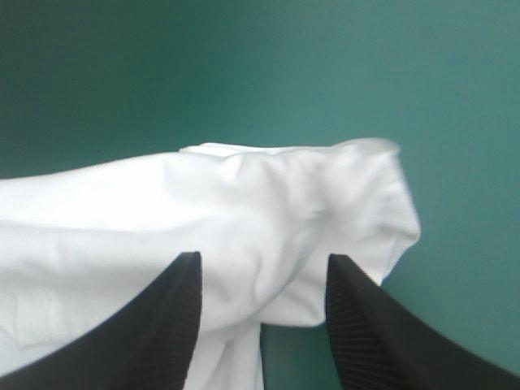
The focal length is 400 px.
The T-shirt seen at 243,203 lies at roughly 7.5 inches from the camera.
The lateral offset of the T-shirt seen at 243,203 from the gripper fingertips is 0.4 inches left.
